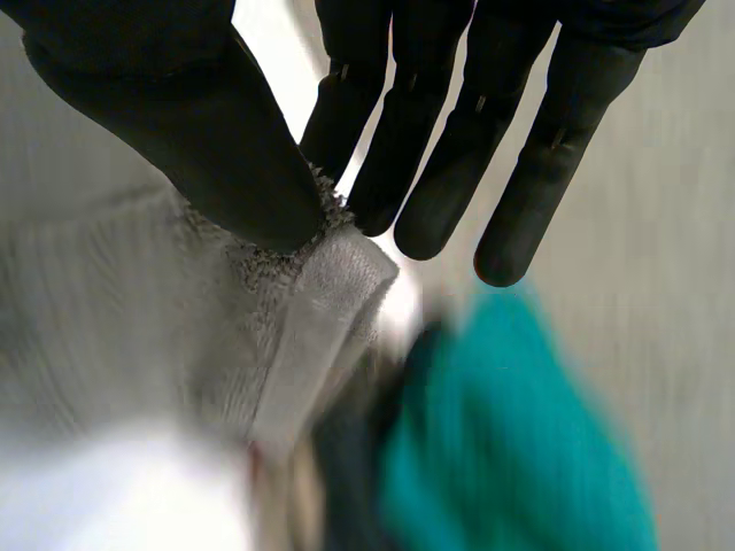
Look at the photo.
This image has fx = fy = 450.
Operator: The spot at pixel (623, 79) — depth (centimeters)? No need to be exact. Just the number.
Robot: 10
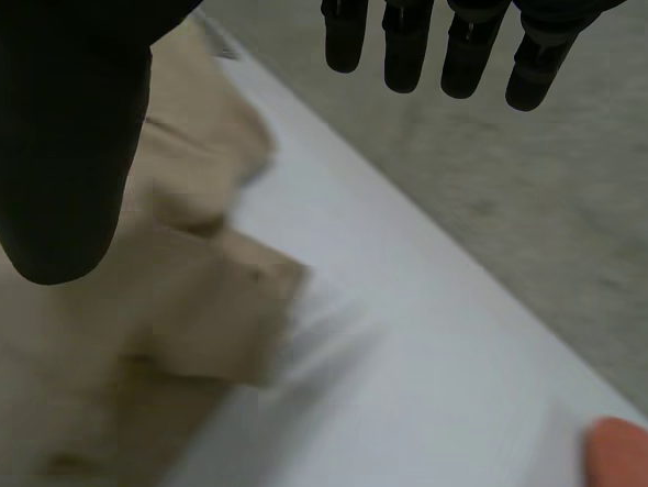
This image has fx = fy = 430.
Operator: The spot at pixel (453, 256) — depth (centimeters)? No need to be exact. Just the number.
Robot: 63
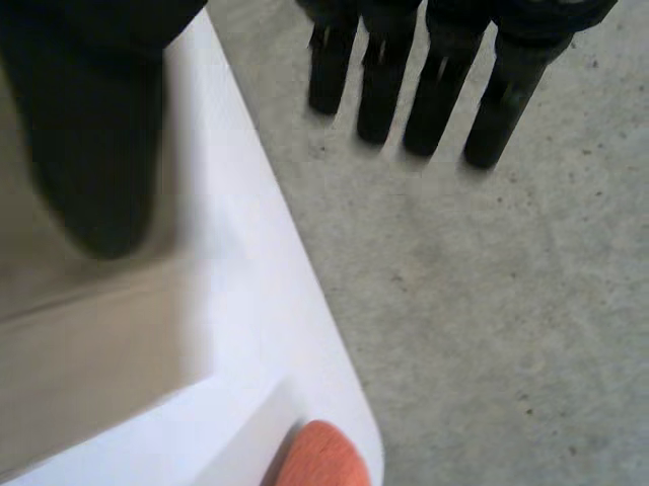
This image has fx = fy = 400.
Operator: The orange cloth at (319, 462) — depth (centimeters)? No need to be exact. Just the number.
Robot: 30
